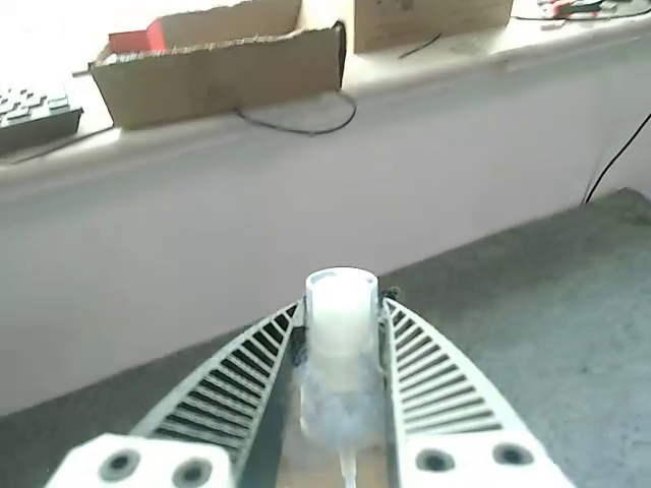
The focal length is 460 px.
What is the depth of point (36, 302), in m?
0.43
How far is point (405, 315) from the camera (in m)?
0.12
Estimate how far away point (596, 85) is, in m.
0.56
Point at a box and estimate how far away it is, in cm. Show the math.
Position in the image: (245, 55)
Opposite edges: (97, 82), (339, 37)
Size in the image = √((339 - 97)² + (82 - 37)²) = 246 px
Physical size ≈ 17.6 cm
Depth = focal length × physical size / size in the image = 460 × 17.6 / 246 = 32.9 cm
